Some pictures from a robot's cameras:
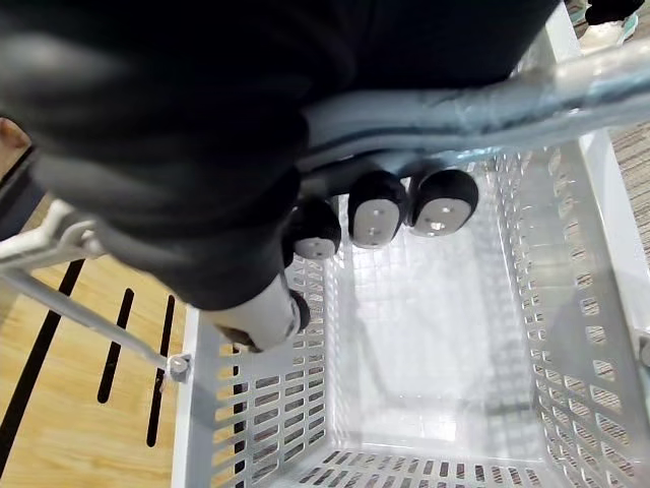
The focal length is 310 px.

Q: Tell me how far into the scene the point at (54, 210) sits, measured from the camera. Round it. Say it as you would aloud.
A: Eight centimetres
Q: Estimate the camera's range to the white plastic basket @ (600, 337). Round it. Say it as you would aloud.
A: Fifteen centimetres
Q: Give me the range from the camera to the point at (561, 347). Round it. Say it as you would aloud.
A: Twenty-one centimetres
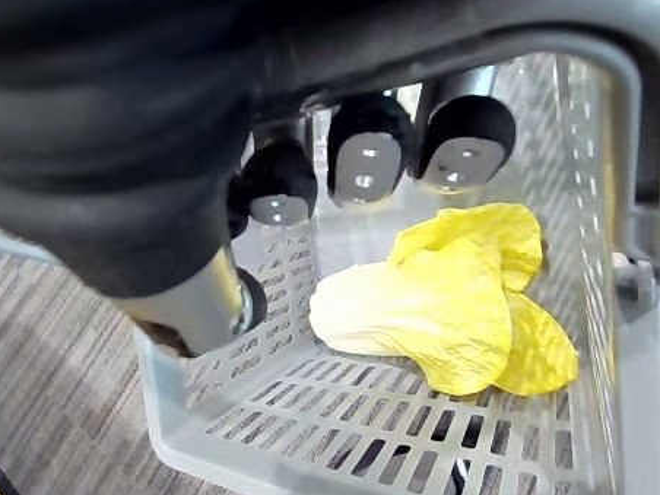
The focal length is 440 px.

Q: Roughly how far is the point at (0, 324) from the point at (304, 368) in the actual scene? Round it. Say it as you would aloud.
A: Ninety-three centimetres
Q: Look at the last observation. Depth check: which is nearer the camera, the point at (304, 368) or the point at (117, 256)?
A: The point at (117, 256)
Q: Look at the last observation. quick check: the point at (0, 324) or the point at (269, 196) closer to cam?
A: The point at (269, 196)
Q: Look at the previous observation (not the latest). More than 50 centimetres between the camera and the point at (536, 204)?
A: No
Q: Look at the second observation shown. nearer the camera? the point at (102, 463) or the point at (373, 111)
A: The point at (373, 111)
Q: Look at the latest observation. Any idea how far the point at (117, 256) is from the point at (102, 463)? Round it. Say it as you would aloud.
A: Eighty-nine centimetres
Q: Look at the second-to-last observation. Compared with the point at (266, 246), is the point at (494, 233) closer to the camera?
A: No
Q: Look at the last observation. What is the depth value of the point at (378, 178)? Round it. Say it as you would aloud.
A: Eleven centimetres
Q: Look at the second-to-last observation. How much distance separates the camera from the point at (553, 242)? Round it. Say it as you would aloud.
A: Nineteen centimetres
